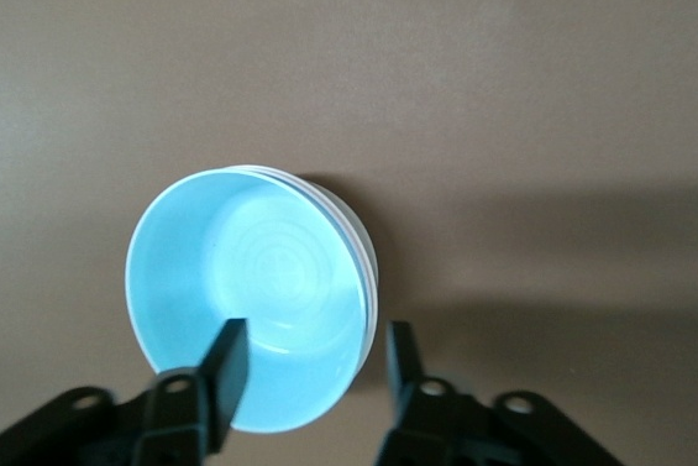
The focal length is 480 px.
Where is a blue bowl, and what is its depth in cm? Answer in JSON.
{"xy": [253, 244], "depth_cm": 25.1}
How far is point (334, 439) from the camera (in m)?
0.27
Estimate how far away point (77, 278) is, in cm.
31.3
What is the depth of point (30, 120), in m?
0.32
